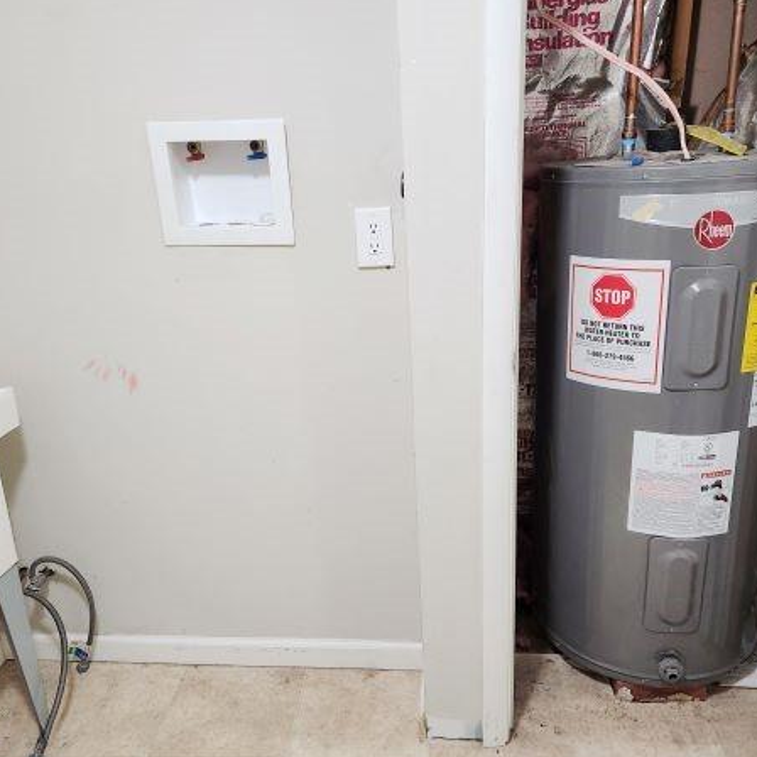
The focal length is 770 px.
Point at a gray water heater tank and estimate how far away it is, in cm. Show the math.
Position in the image: (663, 403)
Edges: (637, 681), (688, 164)
Apparent span = √((688 - 637)² + (681 - 164)²) = 520 px
True span ≈ 97.7 cm
Distance from the camera = focal length × true span / apparent span = 770 × 97.7 / 520 = 144.7 cm
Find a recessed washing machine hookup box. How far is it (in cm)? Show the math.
Position in the image: (222, 181)
Edges: (149, 146), (291, 217)
Apparent span = √((291 - 149)² + (217 - 146)²) = 159 px
True span ≈ 31.3 cm
Distance from the camera = focal length × true span / apparent span = 770 × 31.3 / 159 = 151.6 cm
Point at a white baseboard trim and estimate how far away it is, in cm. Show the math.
Position in the image: (245, 649)
Edges: (36, 646), (421, 656)
Apparent span = √((421 - 36)² + (656 - 646)²) = 385 px
True span ≈ 90.8 cm
Distance from the camera = focal length × true span / apparent span = 770 × 90.8 / 385 = 181.6 cm
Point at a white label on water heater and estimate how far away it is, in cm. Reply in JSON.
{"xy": [705, 203], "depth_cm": 130.8}
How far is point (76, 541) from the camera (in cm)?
177.3
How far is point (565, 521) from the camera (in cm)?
161.6
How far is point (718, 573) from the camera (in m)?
1.54
